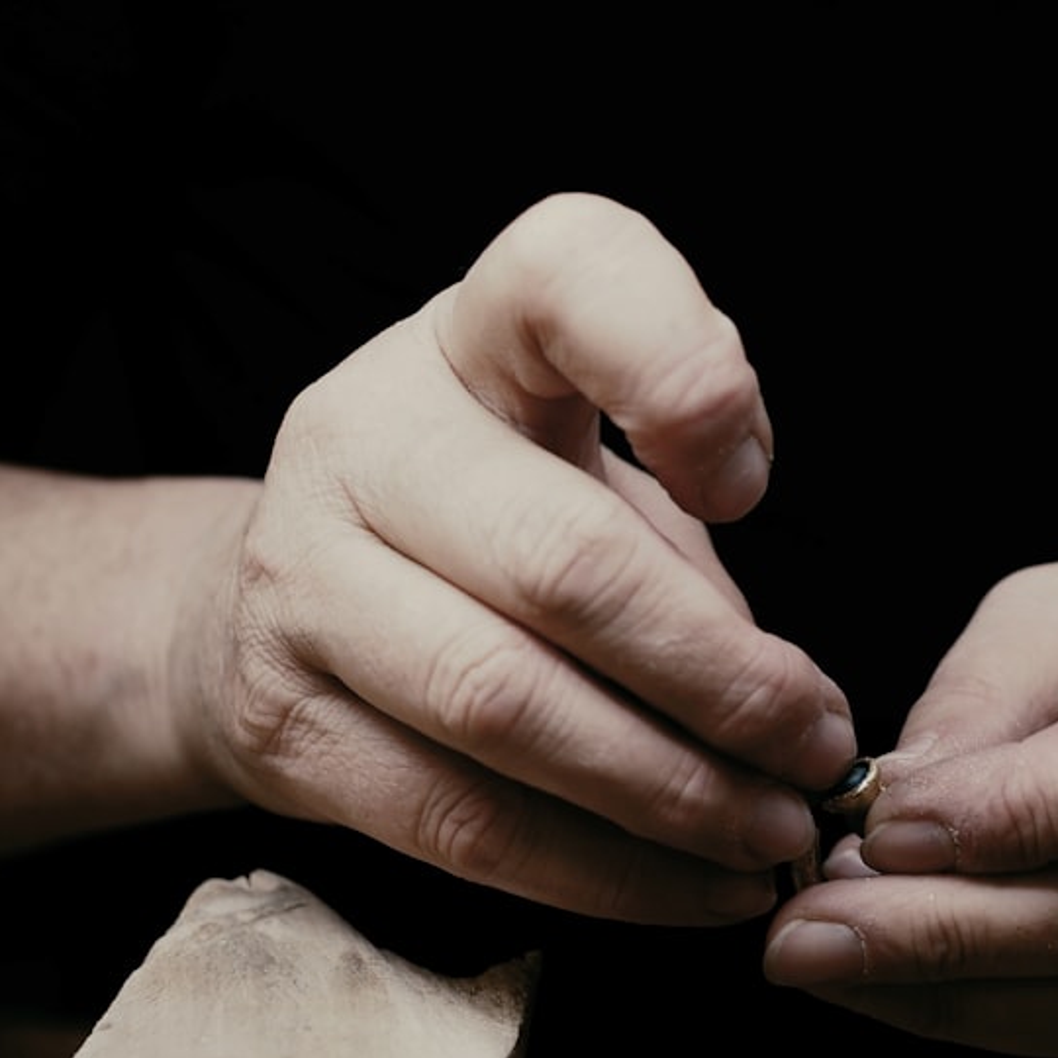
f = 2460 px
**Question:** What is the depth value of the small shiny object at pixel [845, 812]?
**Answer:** 14.1 inches

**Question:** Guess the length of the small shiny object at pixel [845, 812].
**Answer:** 0.9 inches

